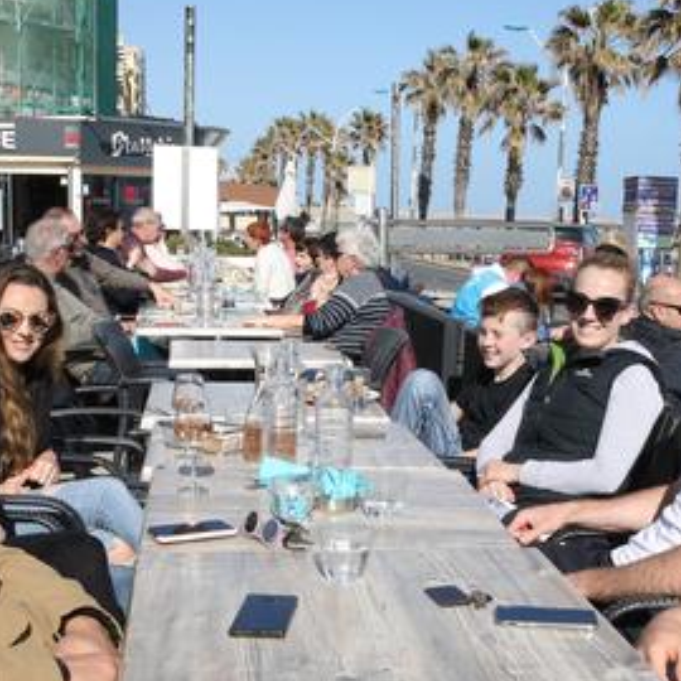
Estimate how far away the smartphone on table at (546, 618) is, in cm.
228.3
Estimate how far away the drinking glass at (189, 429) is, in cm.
391.6
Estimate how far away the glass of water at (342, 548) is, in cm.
253.9
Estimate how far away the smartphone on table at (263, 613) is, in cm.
226.6
